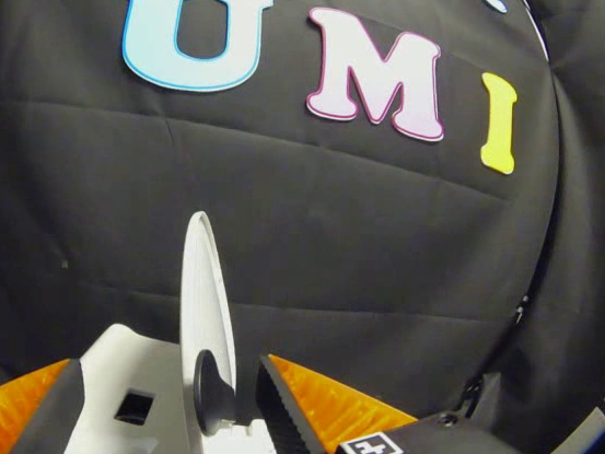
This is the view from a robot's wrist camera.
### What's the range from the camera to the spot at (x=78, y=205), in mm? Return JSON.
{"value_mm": 582}

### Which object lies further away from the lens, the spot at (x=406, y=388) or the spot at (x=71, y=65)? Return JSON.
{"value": "spot at (x=406, y=388)"}

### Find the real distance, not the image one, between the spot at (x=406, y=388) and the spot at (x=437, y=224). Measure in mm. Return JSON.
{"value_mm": 539}

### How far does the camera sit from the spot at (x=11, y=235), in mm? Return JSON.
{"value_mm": 548}

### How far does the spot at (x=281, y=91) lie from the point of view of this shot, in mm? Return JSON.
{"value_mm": 699}

